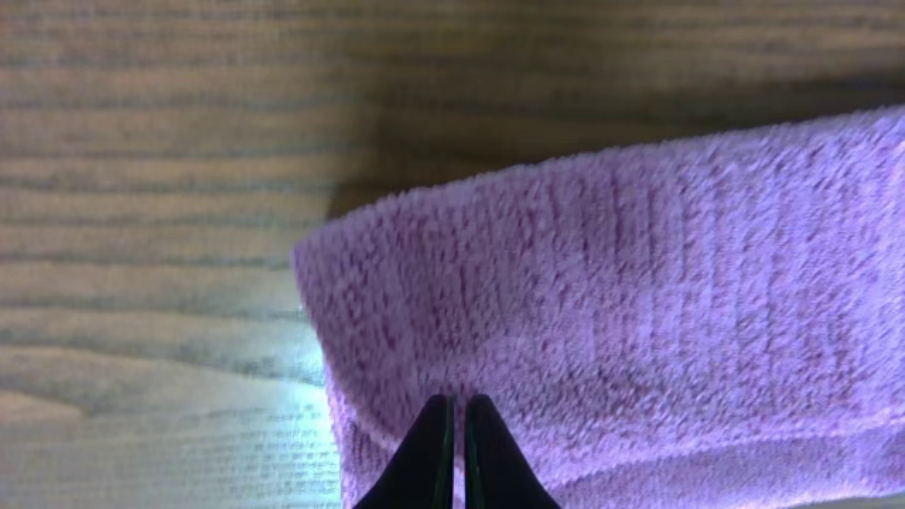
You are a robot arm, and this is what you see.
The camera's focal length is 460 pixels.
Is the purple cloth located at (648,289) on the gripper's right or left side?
right

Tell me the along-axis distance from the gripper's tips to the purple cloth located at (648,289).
2.7 cm

